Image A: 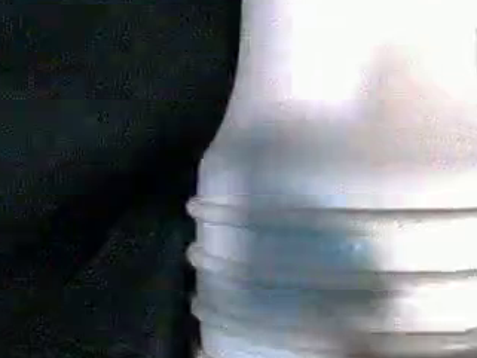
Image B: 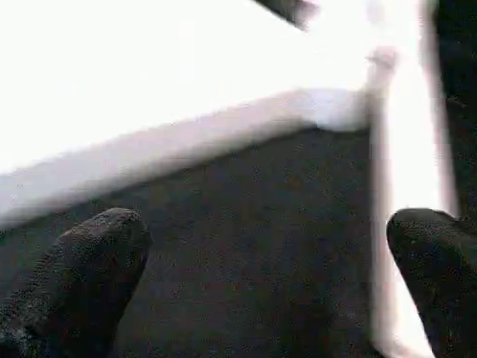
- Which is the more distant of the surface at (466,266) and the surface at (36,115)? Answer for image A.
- The surface at (36,115)
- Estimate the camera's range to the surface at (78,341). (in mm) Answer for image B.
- 68 mm
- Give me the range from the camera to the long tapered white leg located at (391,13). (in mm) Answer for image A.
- 68 mm
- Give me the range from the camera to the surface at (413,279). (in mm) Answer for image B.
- 81 mm
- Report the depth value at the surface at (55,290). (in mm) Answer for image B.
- 67 mm
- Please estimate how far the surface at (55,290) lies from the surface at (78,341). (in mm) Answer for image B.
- 11 mm
